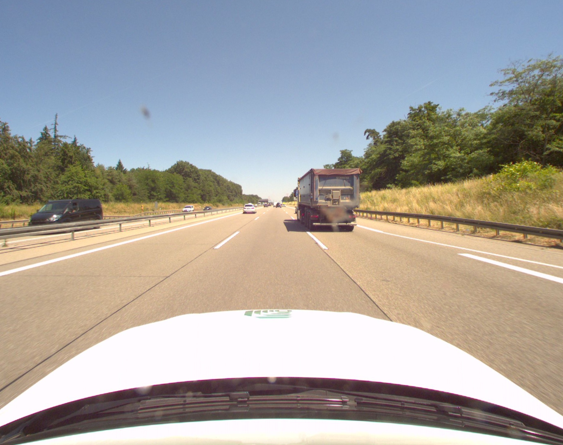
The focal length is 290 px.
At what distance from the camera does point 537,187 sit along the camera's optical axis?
1528cm

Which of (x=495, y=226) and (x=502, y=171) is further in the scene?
(x=502, y=171)

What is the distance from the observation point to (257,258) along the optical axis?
8.07m

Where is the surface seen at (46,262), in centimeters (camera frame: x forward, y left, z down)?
(754, 627, 105)

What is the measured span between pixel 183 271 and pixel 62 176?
228 feet

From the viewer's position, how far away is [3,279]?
19.2ft

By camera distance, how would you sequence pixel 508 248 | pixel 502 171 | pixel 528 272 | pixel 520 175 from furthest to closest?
pixel 502 171, pixel 520 175, pixel 508 248, pixel 528 272

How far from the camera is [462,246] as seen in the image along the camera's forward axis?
1045cm

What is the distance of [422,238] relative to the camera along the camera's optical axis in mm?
12995

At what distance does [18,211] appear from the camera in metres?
32.2

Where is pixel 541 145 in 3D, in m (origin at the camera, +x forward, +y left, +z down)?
(30.30, -25.67, -7.63)

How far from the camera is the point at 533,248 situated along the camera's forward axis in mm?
10185

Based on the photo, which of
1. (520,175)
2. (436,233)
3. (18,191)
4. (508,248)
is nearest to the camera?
(508,248)

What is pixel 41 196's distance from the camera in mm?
51522

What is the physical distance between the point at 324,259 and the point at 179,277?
12.3 ft

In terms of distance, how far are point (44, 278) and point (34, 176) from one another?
2154 inches

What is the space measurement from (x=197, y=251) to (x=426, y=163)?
125 feet

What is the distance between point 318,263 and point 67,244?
988 centimetres

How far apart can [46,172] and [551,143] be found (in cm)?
7092

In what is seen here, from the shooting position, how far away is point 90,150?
7333 cm

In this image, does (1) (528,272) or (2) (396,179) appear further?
(2) (396,179)

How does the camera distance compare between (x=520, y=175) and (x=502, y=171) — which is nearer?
(x=520, y=175)

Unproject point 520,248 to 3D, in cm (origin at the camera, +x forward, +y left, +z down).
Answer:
(1022, -777, 79)
